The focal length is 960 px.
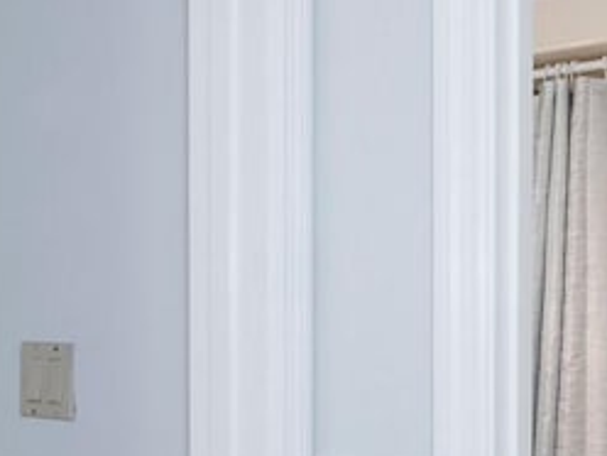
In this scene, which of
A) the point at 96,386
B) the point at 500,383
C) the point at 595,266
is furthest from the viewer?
the point at 595,266

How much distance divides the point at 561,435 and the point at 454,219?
5.79 feet

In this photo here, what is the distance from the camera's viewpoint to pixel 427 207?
1092 millimetres

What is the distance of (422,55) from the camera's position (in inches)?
43.7

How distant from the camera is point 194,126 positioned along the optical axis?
1190mm

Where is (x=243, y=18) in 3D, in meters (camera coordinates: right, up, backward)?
(-0.07, 0.24, -1.17)

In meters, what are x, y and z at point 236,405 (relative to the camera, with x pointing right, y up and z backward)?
(-0.08, -0.21, -1.13)

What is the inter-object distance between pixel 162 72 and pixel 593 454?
1.84 meters

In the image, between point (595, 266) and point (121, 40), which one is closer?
point (121, 40)

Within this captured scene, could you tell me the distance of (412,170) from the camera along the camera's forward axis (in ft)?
3.63

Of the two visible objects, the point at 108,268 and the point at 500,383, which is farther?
the point at 108,268

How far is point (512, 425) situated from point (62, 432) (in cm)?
61

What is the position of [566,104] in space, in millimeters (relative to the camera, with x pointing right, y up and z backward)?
(723, 333, -2758)

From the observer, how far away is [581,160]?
8.89 feet

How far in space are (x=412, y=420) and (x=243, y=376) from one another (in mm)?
205

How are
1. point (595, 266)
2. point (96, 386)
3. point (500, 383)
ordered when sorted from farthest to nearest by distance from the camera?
1. point (595, 266)
2. point (96, 386)
3. point (500, 383)

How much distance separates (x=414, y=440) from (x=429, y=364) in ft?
0.29

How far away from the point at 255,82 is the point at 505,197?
0.32m

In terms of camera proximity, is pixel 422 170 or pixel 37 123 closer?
pixel 422 170

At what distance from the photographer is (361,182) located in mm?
1136

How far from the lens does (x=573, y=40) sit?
281 cm

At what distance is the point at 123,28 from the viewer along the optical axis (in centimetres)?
129

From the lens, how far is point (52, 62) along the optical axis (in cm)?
135
